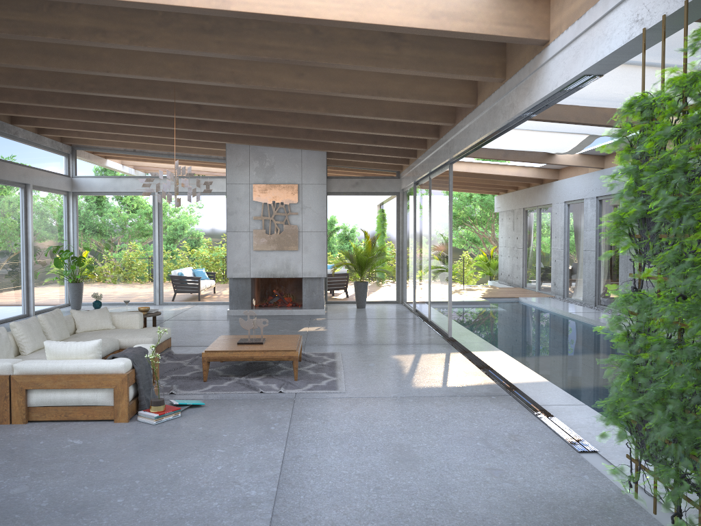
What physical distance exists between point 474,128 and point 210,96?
355 centimetres

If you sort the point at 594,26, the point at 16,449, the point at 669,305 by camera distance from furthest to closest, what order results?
the point at 16,449 → the point at 594,26 → the point at 669,305

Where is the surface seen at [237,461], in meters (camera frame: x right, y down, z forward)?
(-0.79, 1.40, 4.27)

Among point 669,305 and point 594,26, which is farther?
point 594,26

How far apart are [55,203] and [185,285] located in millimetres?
3407

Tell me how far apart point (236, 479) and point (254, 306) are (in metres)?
9.24

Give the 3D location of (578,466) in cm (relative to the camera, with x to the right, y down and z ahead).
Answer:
(156, 140, 417)

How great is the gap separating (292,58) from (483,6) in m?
1.96

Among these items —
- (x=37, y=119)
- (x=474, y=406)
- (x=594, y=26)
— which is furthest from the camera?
(x=37, y=119)

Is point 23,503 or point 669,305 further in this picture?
point 23,503

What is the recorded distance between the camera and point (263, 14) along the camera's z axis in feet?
15.5

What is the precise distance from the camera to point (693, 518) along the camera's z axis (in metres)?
2.88

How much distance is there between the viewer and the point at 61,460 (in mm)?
4308

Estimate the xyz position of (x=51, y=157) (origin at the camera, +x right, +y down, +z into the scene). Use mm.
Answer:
(-6601, -2331, 13381)

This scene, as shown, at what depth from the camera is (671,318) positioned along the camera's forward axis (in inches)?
115

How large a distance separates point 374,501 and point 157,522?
4.07 feet

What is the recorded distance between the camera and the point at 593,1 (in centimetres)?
404

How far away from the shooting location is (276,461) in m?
4.27

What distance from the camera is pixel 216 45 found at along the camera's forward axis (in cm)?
587

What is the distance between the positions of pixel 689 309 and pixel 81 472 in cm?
381

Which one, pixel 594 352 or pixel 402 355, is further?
pixel 594 352

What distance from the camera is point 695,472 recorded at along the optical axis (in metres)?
2.74

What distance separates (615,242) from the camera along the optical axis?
11.8ft
